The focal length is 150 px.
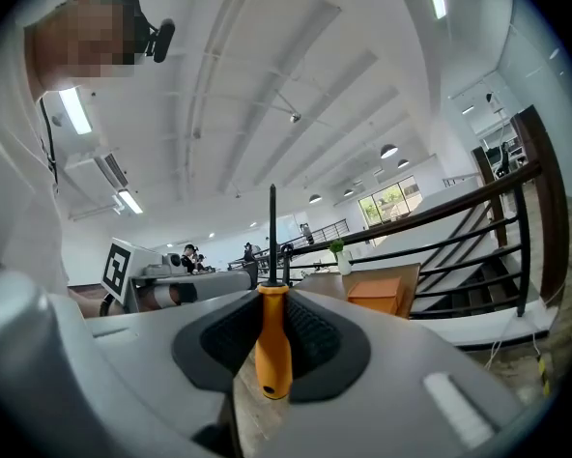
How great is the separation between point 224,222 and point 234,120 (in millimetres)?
3945

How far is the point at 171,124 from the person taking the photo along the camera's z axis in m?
1.900

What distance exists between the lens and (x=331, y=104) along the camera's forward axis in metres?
3.054

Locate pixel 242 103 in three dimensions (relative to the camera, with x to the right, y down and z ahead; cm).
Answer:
(-86.5, -255.8, 232.1)

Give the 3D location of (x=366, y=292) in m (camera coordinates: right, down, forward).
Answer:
(0.431, 0.338, 0.705)

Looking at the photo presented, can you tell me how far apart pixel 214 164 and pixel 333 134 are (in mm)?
4208

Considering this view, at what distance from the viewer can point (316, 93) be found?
104.83 inches

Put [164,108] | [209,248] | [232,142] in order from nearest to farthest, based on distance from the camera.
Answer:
[164,108] < [232,142] < [209,248]

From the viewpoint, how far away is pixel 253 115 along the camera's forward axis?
2.743 metres

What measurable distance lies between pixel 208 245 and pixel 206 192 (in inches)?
83.78

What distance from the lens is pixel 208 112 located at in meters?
2.179

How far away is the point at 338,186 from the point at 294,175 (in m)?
3.539

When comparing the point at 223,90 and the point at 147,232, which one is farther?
the point at 147,232

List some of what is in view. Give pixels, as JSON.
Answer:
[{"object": "screwdriver", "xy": [272, 349]}]

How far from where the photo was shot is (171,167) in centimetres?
298.9

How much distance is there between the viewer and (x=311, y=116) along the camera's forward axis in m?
3.370

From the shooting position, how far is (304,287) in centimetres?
131.2

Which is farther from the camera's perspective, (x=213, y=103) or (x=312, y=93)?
(x=312, y=93)
